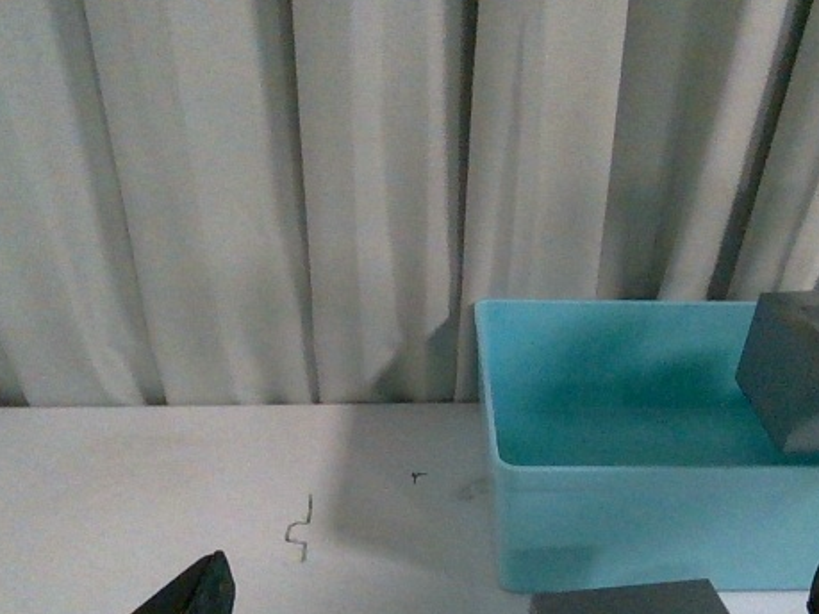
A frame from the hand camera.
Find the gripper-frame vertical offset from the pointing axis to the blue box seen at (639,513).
17.9 cm down

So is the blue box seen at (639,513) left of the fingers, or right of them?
right

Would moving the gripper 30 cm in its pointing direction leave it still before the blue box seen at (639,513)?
Nope

